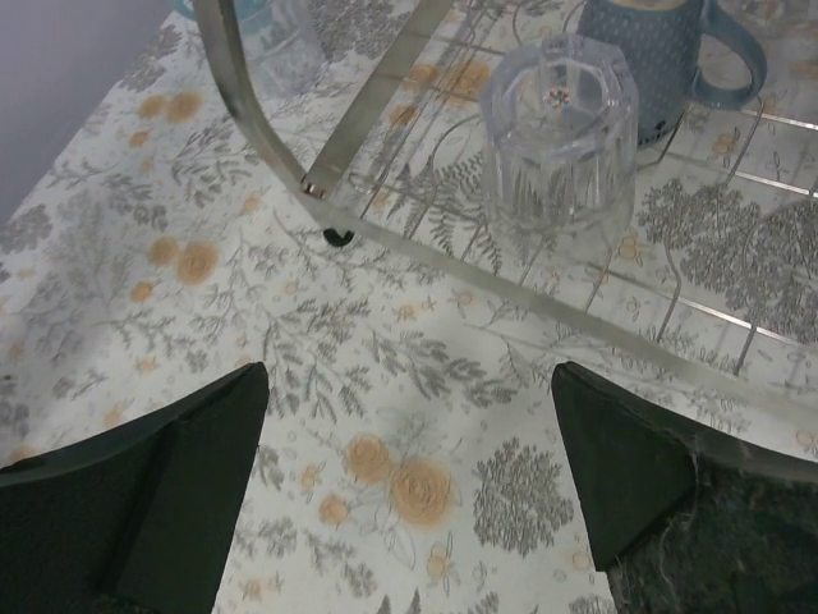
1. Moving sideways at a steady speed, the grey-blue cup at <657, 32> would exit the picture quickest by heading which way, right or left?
Right
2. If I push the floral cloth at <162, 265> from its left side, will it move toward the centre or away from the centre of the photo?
Toward the centre
